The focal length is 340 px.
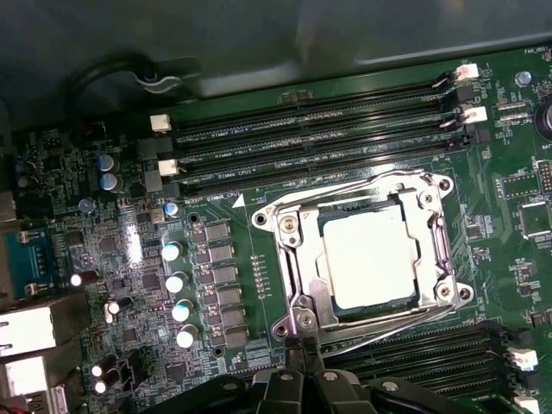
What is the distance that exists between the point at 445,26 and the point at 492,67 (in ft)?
0.17

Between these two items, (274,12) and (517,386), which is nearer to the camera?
(274,12)

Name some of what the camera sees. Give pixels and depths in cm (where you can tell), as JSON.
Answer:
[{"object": "cpu cover", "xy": [431, 250], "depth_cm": 16.5}, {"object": "thin wire lever", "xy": [378, 335]}, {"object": "green circuit board", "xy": [130, 260], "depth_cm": 16.5}]

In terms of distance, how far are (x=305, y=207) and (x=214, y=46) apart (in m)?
0.08

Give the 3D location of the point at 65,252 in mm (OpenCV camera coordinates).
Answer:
(-103, 20, 164)

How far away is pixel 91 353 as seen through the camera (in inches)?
6.44

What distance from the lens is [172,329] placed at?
0.17 metres

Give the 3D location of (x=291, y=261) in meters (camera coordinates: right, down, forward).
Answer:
(0.007, 0.024, 0.164)

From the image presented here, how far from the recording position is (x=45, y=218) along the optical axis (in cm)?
16.1

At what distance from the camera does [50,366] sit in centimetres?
14.0

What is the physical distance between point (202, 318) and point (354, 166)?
0.347 feet

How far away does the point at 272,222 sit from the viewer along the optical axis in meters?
0.17

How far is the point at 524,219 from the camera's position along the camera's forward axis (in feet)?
0.57

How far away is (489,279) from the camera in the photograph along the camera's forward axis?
17.2 cm

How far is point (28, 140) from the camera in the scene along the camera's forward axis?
0.541 feet

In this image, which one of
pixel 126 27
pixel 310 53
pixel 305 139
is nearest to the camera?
pixel 126 27

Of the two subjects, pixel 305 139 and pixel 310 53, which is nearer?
pixel 310 53

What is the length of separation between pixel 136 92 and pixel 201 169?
44mm
